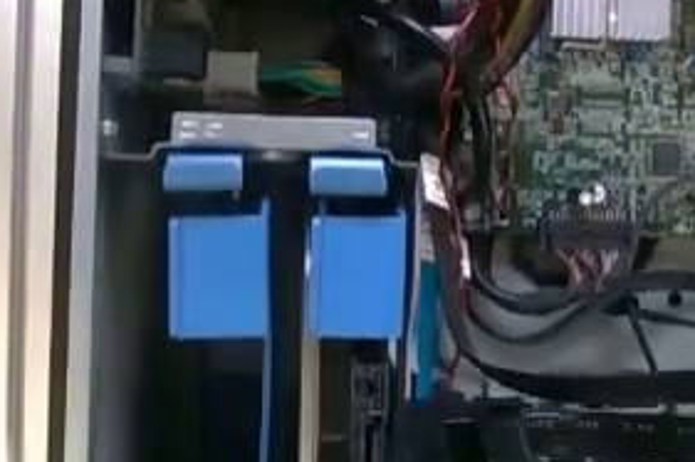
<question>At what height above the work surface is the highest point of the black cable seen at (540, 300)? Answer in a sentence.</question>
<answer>It reaches 0.025 metres.</answer>
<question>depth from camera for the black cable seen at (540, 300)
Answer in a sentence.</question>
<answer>The black cable seen at (540, 300) sits about 0.349 metres away.</answer>
